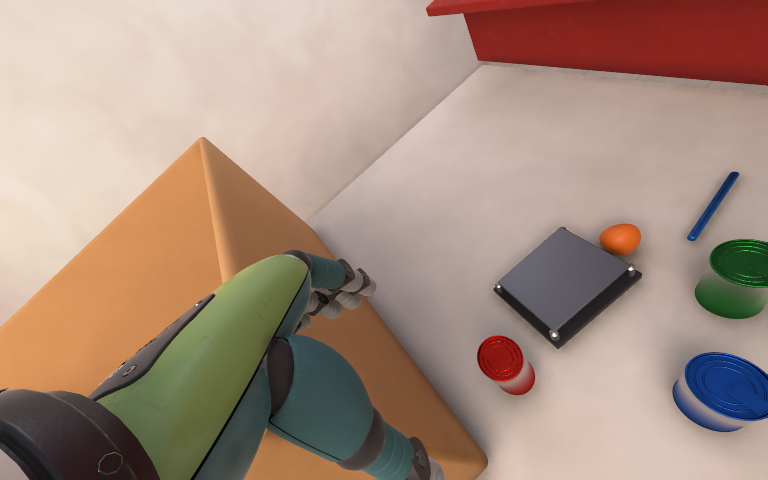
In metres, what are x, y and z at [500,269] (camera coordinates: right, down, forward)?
(0.230, 0.058, 0.583)

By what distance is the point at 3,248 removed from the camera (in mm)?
1738

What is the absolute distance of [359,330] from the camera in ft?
1.394

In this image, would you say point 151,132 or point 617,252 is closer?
point 617,252

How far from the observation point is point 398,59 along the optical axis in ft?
7.052

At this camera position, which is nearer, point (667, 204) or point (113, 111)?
point (667, 204)

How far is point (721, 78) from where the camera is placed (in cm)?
56.2

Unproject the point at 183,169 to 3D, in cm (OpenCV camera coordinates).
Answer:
(-50.2, -17.6, 73.9)

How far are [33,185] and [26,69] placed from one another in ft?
2.008

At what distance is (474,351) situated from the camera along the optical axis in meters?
0.522

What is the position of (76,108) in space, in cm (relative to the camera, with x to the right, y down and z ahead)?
(-163.6, -70.0, 157.1)

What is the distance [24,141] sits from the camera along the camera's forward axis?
155.1 cm

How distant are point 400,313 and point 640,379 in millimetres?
398

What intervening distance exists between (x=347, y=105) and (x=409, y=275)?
6.053 feet

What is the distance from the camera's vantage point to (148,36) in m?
1.549

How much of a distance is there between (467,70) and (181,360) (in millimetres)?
2849

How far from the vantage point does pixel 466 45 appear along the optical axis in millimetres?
2315

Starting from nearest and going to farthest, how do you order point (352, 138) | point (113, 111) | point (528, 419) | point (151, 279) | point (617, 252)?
1. point (528, 419)
2. point (617, 252)
3. point (151, 279)
4. point (113, 111)
5. point (352, 138)

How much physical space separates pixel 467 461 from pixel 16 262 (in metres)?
2.750

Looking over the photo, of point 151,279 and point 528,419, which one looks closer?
point 528,419

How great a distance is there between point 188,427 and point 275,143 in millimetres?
2265

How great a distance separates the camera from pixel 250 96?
1.877 metres

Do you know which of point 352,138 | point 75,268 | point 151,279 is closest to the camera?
point 75,268
